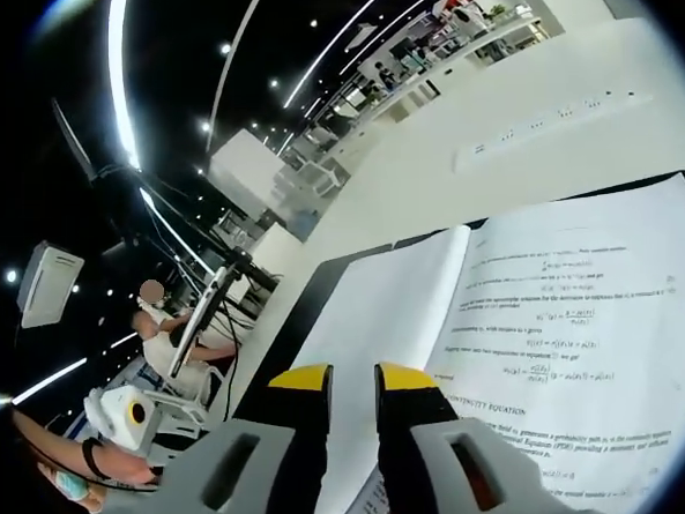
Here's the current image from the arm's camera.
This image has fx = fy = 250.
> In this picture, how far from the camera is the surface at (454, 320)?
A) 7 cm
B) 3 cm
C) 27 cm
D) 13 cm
D
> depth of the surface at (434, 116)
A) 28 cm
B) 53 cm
B
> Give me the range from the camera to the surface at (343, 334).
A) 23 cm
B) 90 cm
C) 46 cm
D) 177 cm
A
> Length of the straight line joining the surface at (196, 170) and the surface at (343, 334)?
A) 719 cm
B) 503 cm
B
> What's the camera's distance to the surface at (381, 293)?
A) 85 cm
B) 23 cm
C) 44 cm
B
